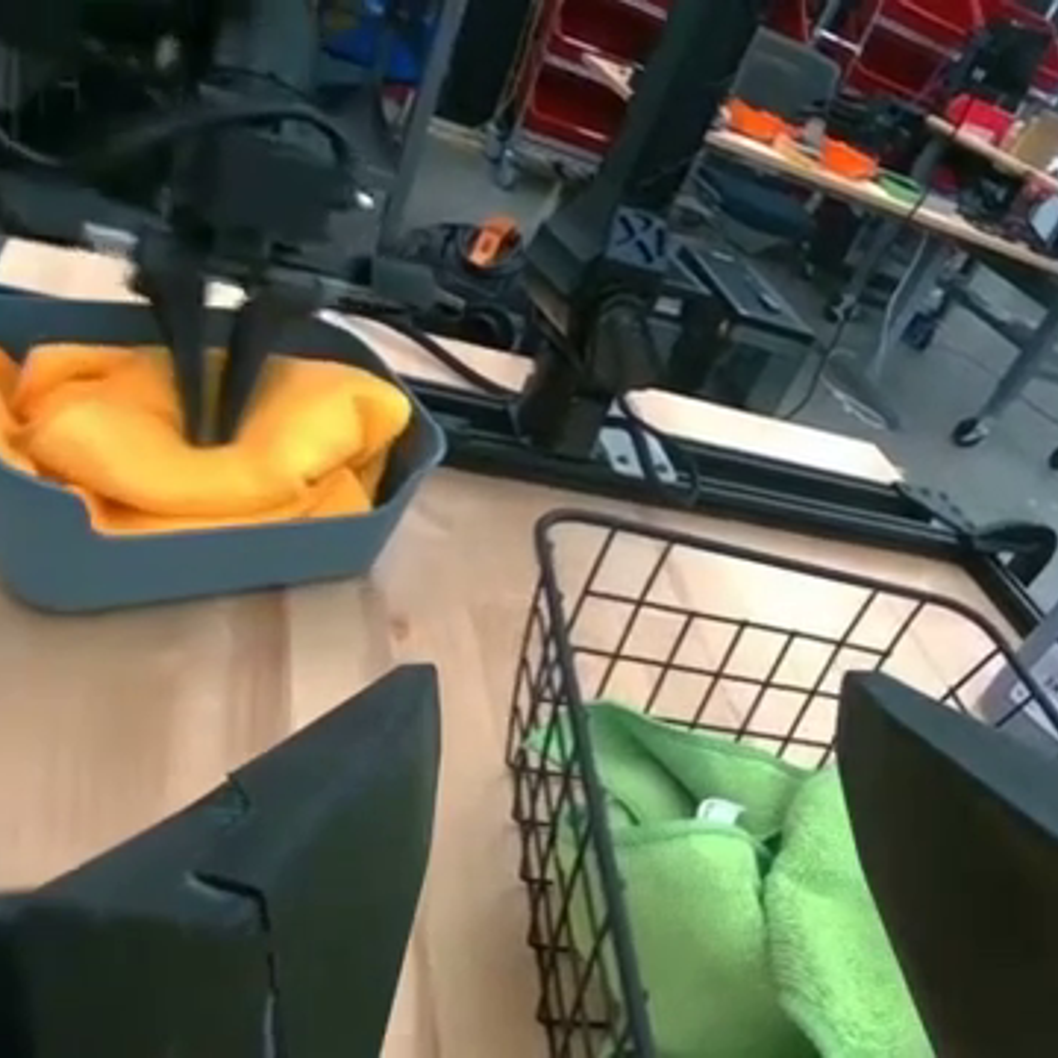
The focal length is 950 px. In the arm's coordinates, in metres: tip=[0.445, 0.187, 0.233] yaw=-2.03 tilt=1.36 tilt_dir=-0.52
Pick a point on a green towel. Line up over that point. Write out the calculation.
Green towel: pixel (847, 1000)
Going straight down, the gripper lands: below the image
Gap right in the image ≈ 0.112 m
Gap up in the image ≈ 0.063 m
Image right, in the arm's axes = (cos(yaw), sin(yaw)) = (cos(-2.03), sin(-2.03)) = (-0.443, -0.896)
Image up, in the arm's axes = (-sin(yaw), cos(yaw)) = (0.896, -0.443)
Move = gap right * image right + gap up * image up = 0.112 * (-0.443, -0.896) + 0.063 * (0.896, -0.443) = (0.007, -0.128) m
Target = tip + move = (0.445, 0.187) + (0.007, -0.128) = (0.452, 0.059) m
Distance to move = sqrt(0.007^2 + (-0.128)^2) = 0.128 m
Lined up to begin with (within 0.02 m)? 0.128 >= 0.02, so no
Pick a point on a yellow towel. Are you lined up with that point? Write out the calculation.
Yellow towel: pixel (74, 412)
Going straight down, the gripper lands: below the image
Gap right in the image ≈ -0.168 m
Gap up in the image ≈ 0.257 m
Image right, in the arm's axes = (cos(yaw), sin(yaw)) = (cos(-2.03), sin(-2.03)) = (-0.443, -0.896)
Image up, in the arm's axes = (-sin(yaw), cos(yaw)) = (0.896, -0.443)
Move = gap right * image right + gap up * image up = -0.168 * (-0.443, -0.896) + 0.257 * (0.896, -0.443) = (0.305, 0.037) m
Target = tip + move = (0.445, 0.187) + (0.305, 0.037) = (0.750, 0.224) m
Distance to move = sqrt(0.305^2 + 0.037^2) = 0.307 m
Lined up (within 0.02 m)? 0.307 >= 0.02, so no
